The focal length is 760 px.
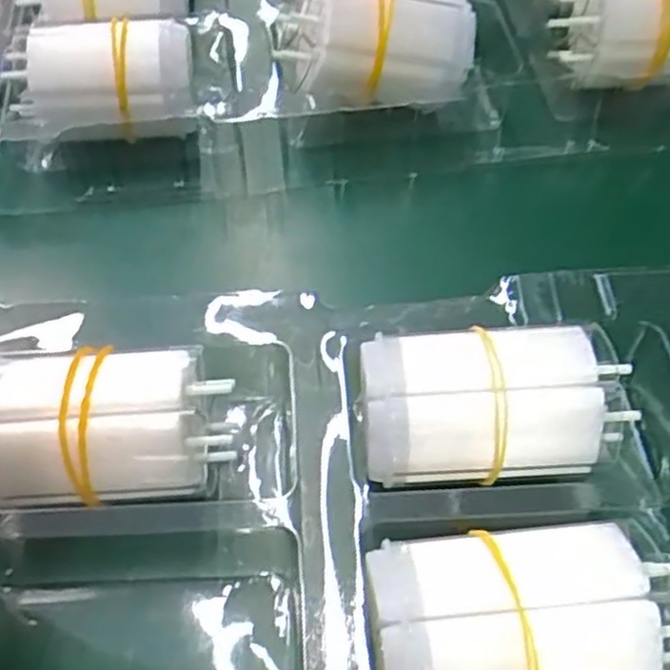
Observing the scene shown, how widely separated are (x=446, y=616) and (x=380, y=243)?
154 mm

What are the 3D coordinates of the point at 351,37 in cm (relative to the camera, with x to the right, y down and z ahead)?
(0.5, -9.8, 25.8)

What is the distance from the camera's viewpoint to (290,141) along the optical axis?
0.286 metres

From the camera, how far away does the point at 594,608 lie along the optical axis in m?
0.152

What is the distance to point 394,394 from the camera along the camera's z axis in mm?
181

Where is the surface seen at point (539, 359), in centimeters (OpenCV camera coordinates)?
(4.9, 0.6, 18.6)

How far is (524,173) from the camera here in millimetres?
283

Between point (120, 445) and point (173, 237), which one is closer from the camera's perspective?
point (120, 445)

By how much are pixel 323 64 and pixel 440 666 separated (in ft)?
0.657

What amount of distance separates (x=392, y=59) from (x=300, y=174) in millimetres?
49

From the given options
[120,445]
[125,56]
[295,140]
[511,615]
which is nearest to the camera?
[511,615]

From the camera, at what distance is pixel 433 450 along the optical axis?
18.4cm

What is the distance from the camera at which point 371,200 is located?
27.4cm

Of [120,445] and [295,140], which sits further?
[295,140]

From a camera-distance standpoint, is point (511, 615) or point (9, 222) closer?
point (511, 615)

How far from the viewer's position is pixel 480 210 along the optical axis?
281 millimetres

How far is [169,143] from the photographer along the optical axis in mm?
280

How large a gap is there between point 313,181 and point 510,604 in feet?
0.566

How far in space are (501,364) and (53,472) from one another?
4.38 inches

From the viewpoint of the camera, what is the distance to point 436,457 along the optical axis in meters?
0.184

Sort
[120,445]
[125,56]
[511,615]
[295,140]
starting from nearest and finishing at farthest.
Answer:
1. [511,615]
2. [120,445]
3. [125,56]
4. [295,140]

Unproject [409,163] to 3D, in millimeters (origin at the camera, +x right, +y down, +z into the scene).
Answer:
(26, -61, 280)
